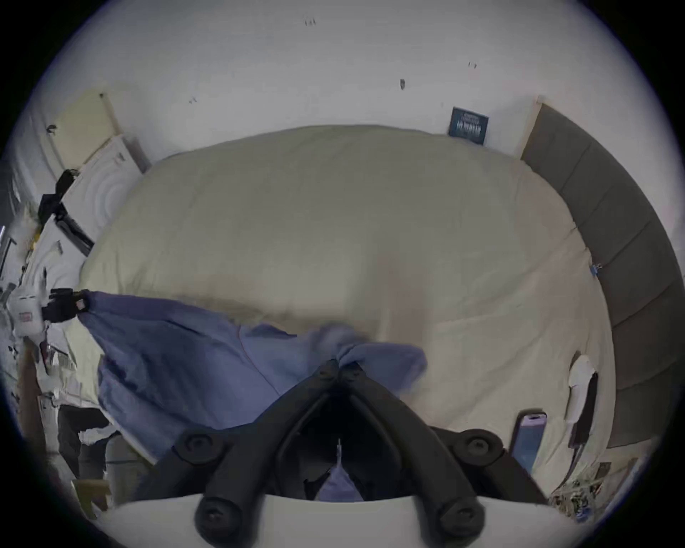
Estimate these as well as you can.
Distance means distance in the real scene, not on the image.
### how far the spot at pixel 446,177 from the spot at pixel 341,281
I get 40.1cm.

### need distance the spot at pixel 258,123 to the spot at pixel 466,188
I'd say 89.9cm.

### Would the spot at pixel 258,123 be farther from the viewpoint than the spot at pixel 341,281? (Y/N)
Y.

### Checking: how far is the spot at pixel 466,188 from my camera right now?
I'd say 41.9cm.

### closest to cam between the spot at pixel 446,177 and the spot at pixel 423,308?
Pretty sure it's the spot at pixel 423,308.

### From this vantage point, how far off is the spot at pixel 431,207?
Approximately 38.5cm.

### what depth is the spot at pixel 350,227 at
36.7cm, roughly.

